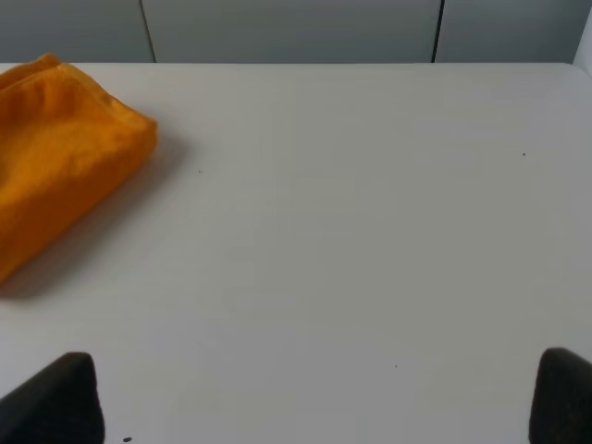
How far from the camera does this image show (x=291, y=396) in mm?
391

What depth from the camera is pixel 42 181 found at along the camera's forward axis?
1.533 feet

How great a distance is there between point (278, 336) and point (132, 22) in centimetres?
56.9

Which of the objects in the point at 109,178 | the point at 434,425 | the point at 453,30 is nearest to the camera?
the point at 434,425

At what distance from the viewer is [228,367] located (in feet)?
1.33

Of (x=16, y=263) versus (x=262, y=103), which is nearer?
(x=16, y=263)

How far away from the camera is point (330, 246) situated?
47.6 centimetres

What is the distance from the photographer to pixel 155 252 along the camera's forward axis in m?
0.47

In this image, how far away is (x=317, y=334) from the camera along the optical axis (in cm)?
42.2

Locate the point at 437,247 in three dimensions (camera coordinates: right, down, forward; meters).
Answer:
(0.118, 0.020, 0.475)

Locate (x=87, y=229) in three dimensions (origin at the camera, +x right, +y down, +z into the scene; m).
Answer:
(-0.181, 0.005, 0.487)

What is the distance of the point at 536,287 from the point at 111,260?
344mm

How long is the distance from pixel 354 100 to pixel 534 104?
189mm

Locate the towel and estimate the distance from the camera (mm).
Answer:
(60, 149), 504 mm

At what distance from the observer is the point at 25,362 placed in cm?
40.7

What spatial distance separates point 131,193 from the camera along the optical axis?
514 millimetres

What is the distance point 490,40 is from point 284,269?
53.4 centimetres

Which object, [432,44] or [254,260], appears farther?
[432,44]
